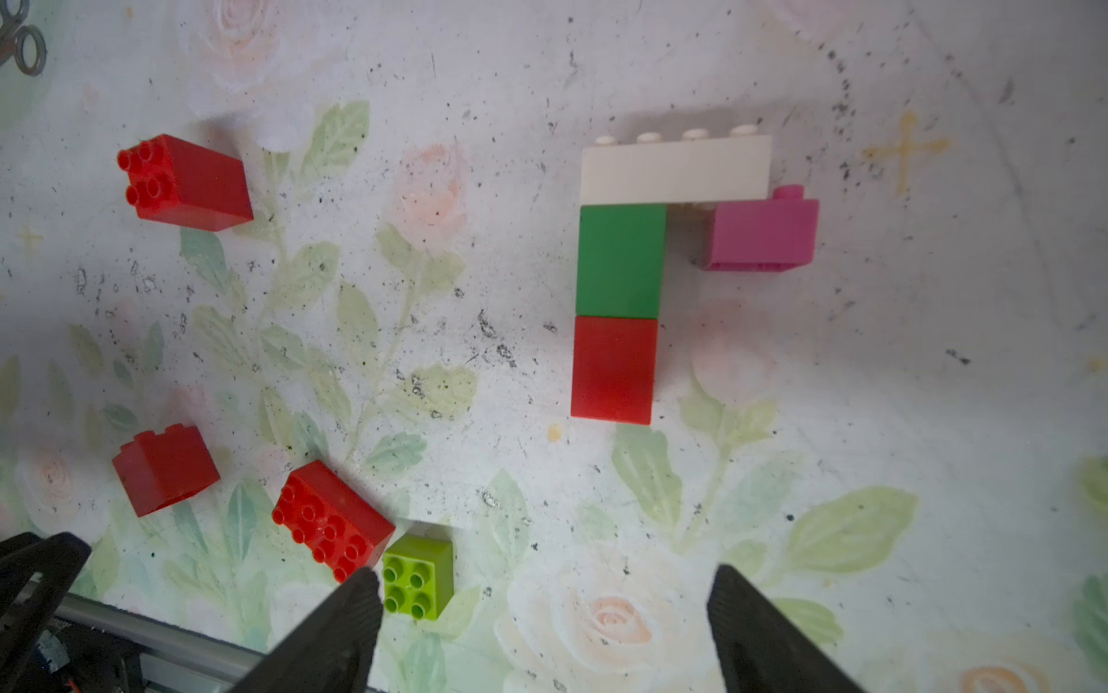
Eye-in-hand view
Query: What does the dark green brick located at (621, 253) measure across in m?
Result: 0.031 m
